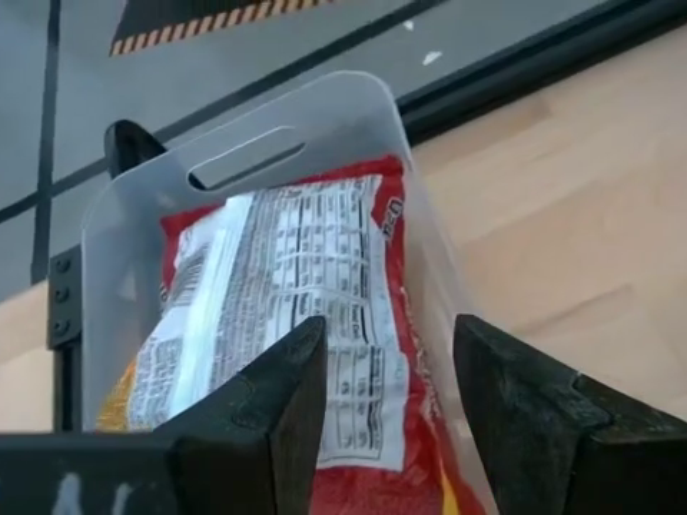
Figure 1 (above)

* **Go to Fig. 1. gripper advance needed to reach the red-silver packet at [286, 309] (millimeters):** 39
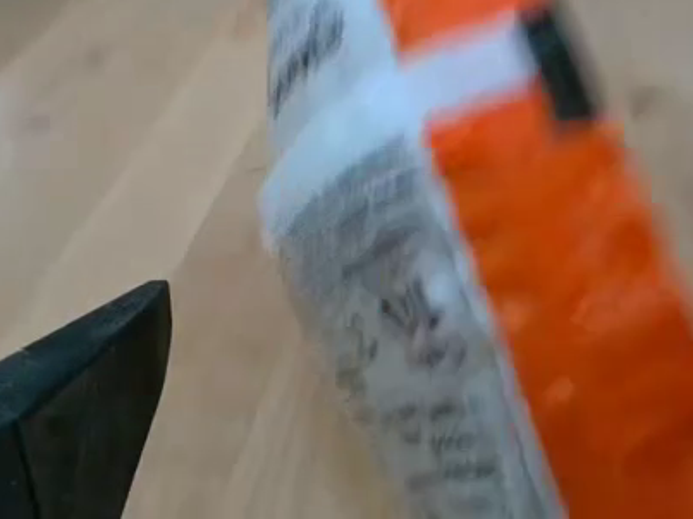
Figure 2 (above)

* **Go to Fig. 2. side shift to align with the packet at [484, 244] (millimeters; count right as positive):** 9
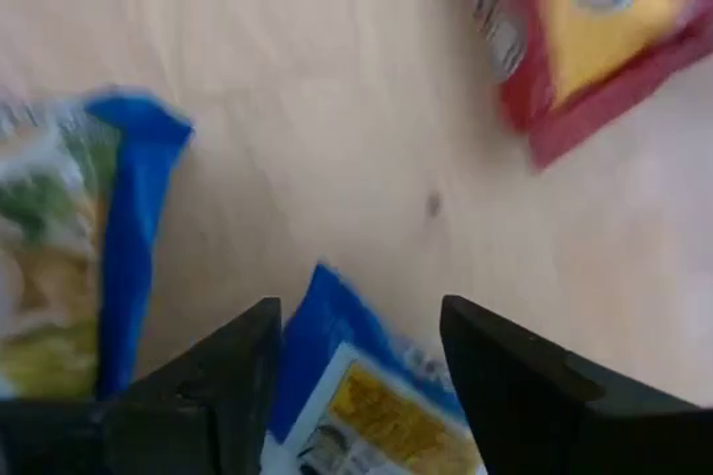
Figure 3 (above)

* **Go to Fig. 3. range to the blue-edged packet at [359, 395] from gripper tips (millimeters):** 22
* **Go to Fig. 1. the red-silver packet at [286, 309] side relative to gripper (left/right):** left
